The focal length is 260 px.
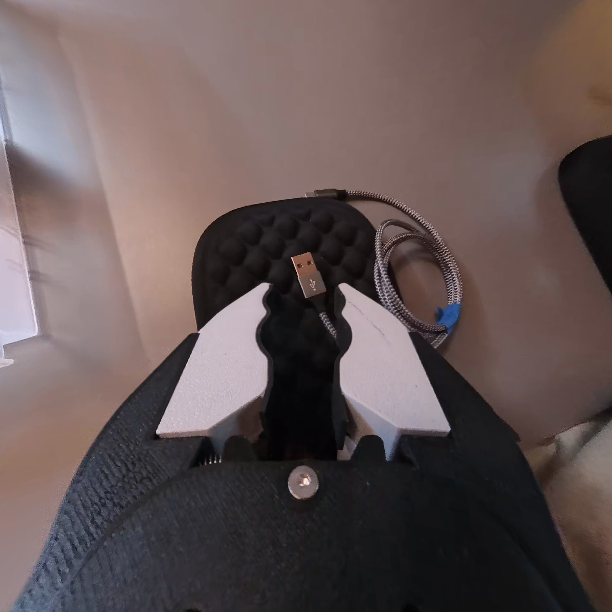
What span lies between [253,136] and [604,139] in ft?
0.966

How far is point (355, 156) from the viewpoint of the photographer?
200 millimetres

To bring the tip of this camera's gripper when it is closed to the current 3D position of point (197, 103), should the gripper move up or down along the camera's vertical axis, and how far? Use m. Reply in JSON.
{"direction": "up", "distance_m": 0.141}

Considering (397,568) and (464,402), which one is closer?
(397,568)

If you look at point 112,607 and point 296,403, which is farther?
point 296,403

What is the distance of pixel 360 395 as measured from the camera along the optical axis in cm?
7.1

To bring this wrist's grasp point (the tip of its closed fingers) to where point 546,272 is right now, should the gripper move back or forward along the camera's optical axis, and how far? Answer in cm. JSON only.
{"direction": "forward", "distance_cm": 5.9}

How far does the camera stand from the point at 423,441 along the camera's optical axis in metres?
0.060

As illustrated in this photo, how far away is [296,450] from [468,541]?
4.10 inches

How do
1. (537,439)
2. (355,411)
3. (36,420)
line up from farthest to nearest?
1. (537,439)
2. (36,420)
3. (355,411)

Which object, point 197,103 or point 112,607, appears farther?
point 197,103

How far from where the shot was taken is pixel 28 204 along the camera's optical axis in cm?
15.9

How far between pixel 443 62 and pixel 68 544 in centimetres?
36.4

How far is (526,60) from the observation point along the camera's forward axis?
0.250 metres

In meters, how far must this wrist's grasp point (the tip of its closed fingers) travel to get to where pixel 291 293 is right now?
0.011

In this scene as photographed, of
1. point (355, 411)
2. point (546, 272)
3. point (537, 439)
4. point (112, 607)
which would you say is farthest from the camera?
point (546, 272)

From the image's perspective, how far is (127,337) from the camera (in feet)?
0.497

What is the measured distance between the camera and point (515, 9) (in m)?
0.263

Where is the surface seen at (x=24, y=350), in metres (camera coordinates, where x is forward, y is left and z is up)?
(0.143, 0.157, -0.025)

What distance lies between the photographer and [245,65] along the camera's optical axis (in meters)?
0.203

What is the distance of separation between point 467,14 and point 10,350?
0.459 meters

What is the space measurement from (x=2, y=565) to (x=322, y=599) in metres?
0.189

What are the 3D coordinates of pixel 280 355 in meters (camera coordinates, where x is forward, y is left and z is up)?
(0.143, 0.014, -0.028)

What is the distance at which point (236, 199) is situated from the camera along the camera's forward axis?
17.9 cm

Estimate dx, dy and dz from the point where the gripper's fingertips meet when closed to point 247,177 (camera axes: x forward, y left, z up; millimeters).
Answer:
(40, 41, 82)

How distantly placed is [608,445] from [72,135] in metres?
0.407

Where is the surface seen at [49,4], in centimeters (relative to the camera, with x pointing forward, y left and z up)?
(18.9, 18.9, 22.2)
